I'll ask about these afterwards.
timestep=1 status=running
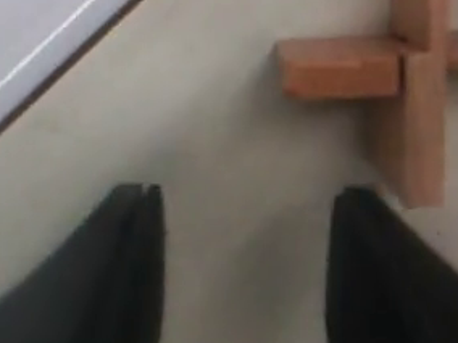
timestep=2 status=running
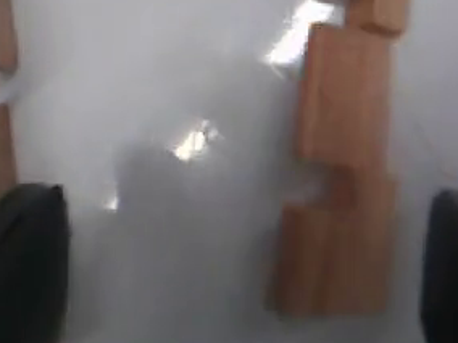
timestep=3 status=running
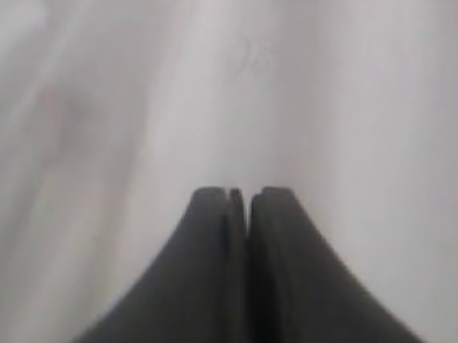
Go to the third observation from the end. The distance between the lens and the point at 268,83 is 143 millimetres.
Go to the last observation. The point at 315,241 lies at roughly 103 millimetres from the camera.
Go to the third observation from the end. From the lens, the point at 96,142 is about 146 millimetres away.
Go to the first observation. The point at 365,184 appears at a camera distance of 147 millimetres.
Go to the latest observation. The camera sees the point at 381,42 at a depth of 697 millimetres.
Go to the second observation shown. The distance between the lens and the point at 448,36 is 146 millimetres.
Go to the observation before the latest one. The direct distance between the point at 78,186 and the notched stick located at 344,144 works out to 53 millimetres.
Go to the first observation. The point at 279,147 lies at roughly 146 millimetres from the camera.
